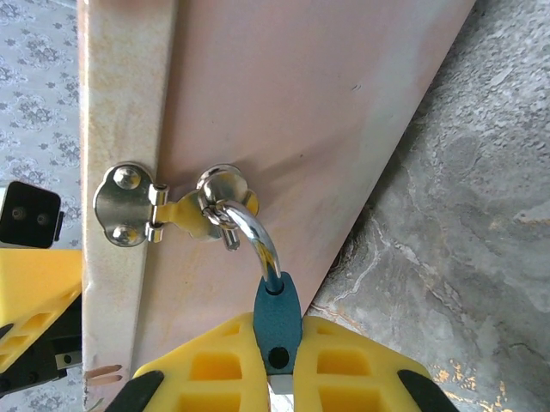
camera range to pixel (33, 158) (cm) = 60.3
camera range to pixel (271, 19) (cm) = 6.5
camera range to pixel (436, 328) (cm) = 10.3
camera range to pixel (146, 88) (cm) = 6.1
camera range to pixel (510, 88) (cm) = 9.1
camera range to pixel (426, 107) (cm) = 11.2
